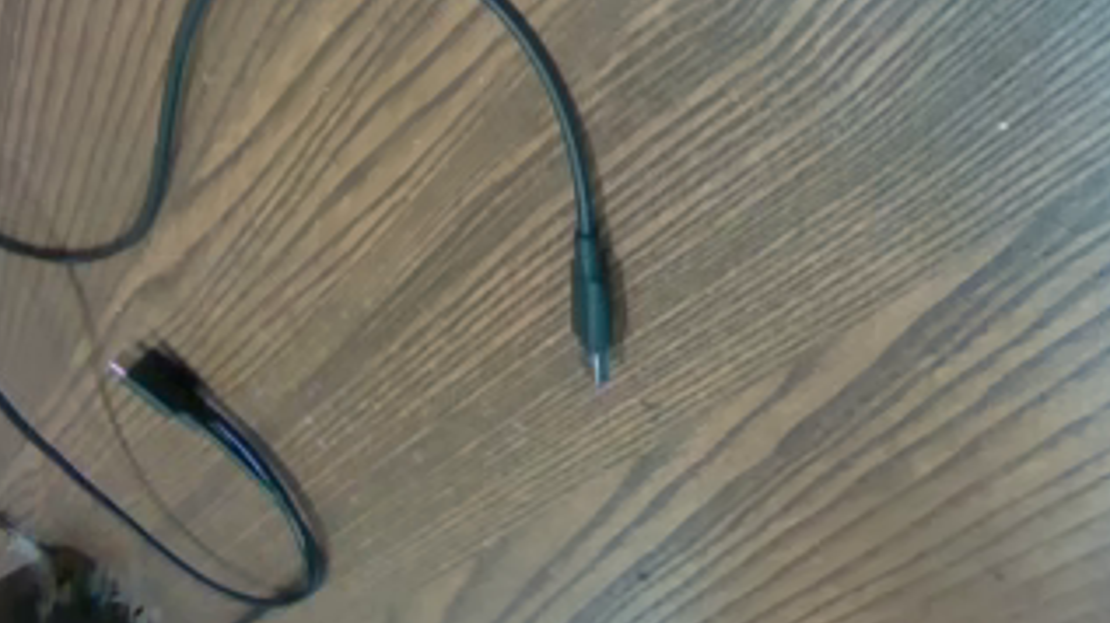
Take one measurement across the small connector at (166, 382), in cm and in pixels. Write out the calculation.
True span ≈ 4.0 cm
Opposite edges: (133, 354), (211, 419)
Span in the image = √((211 − 133)² + (419 − 354)²) = 102 px
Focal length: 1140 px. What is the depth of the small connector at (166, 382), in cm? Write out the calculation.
Depth = focal length × true span ÷ span in the image = 1140 × 4.0 ÷ 102 = 44.7 cm
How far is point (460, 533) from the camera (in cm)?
42.0
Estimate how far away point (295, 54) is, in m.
0.328
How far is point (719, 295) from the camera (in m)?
0.311
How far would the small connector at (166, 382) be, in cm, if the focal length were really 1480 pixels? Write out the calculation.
Depth = focal length × true span ÷ span in the image = 1480 × 4.0 ÷ 102 = 58.0 cm
